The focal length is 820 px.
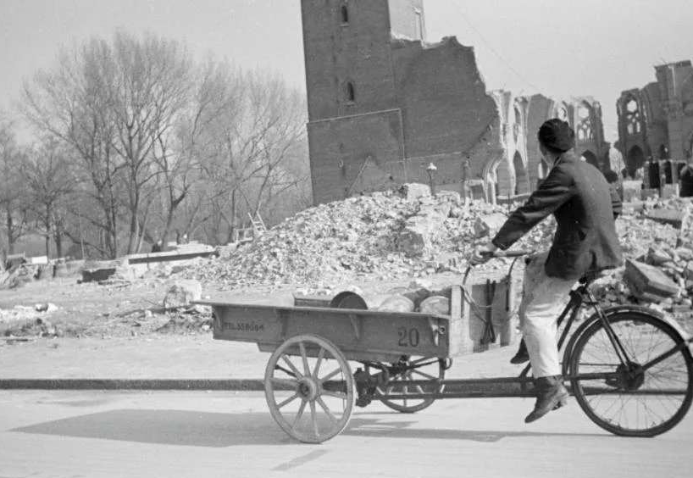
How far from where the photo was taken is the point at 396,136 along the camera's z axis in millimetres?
51358

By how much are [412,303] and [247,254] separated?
2457 cm

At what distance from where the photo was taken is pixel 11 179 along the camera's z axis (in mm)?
59567

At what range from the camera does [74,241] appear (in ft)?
218

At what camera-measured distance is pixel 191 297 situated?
1792cm

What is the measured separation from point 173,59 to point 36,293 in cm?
1898

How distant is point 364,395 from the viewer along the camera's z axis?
5626 millimetres

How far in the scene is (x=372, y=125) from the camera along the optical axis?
170ft

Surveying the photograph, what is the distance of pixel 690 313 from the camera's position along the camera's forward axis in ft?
34.8

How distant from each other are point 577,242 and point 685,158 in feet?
202

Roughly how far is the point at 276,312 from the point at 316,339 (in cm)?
40

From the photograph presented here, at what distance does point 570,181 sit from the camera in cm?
489

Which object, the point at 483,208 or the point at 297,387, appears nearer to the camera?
the point at 297,387

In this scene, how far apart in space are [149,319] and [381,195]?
1846 cm

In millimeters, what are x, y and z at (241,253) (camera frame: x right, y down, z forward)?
(-3973, 562, 31032)

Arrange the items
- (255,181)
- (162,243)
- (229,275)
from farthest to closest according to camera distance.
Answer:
(255,181)
(162,243)
(229,275)

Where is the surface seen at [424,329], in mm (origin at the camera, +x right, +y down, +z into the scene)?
(491, 565, 5127)

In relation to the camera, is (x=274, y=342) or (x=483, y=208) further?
(x=483, y=208)

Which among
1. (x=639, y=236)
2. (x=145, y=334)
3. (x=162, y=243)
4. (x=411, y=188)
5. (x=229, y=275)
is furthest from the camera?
(x=162, y=243)

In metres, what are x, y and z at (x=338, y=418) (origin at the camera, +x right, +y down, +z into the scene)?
(-0.06, 1.36, 6.24)

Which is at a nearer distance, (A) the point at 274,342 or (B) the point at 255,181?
(A) the point at 274,342

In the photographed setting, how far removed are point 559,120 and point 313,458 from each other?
260 centimetres

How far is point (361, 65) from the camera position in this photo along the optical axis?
5225 cm
